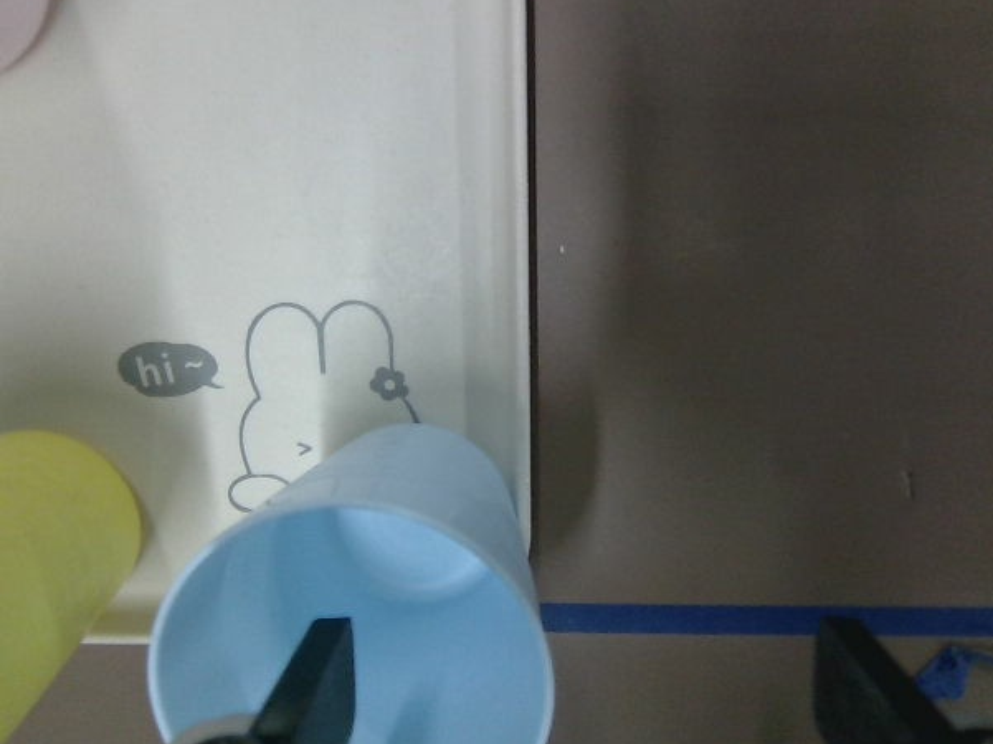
Prompt: Is the robot's tool lined up with the light-blue cup near (394,538), allowing 30 mm of error? True or false?
Response: false

Prompt: Which way is the yellow cup near (68,508) from the hand, and how far along each of the hand's axes, in mm?
Response: left by 129, then up by 16, then forward by 33

Prompt: Measured only along the gripper's pointing direction, how far away from the fingertips is the light-blue cup near (394,538), in mm?
Response: 66

